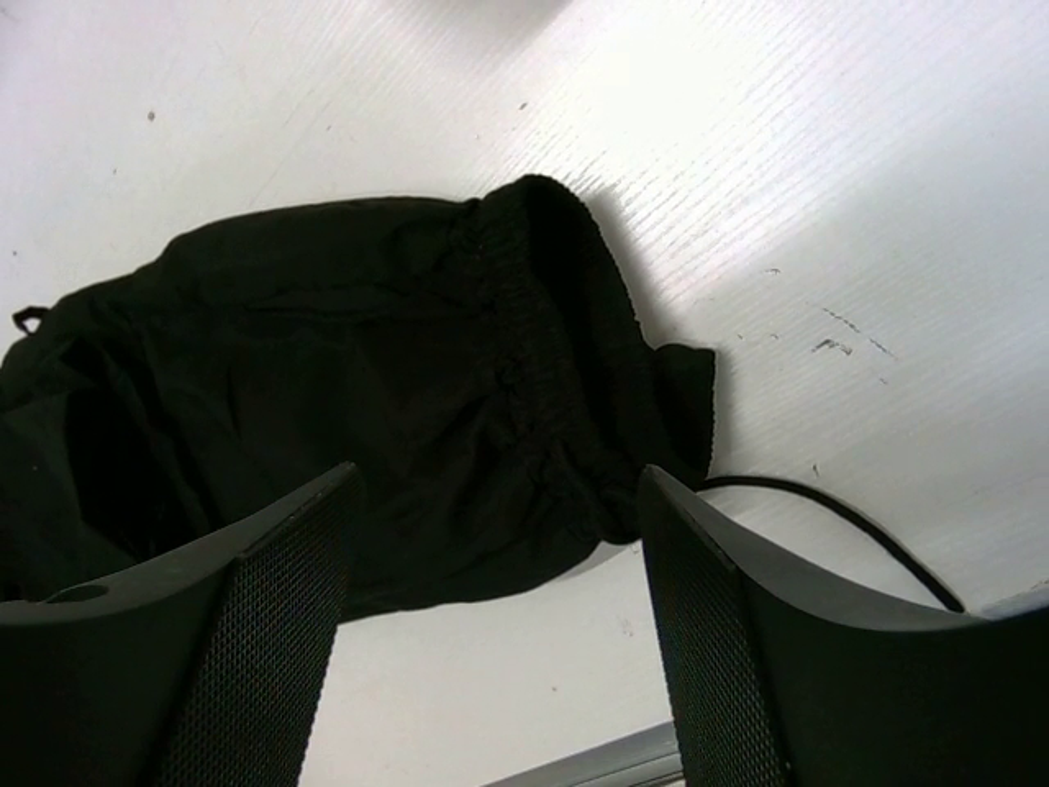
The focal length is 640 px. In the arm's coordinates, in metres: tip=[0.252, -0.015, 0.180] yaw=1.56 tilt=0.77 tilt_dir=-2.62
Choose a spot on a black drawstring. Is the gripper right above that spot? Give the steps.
Black drawstring: pixel (762, 482)
Going straight down, the gripper lands at: (661, 370)
Gap right in the image ≈ 0.043 m
Gap up in the image ≈ -0.053 m
Image right, in the arm's axes = (cos(yaw), sin(yaw)) = (cos(1.56), sin(1.56)) = (0.011, 1.000)
Image up, in the arm's axes = (-sin(yaw), cos(yaw)) = (-1.000, 0.011)
Move = gap right · image right + gap up · image up = 0.043 · (0.011, 1.000) + (-0.053) · (-1.000, 0.011) = (0.053, 0.042) m
Goal = tip + move = (0.252, -0.015) + (0.053, 0.042) = (0.305, 0.027) m
Distance to move = √(0.053² + 0.042²) = 0.068 m
Lined up (within 0.02 m)? 0.068 ≥ 0.02, so no
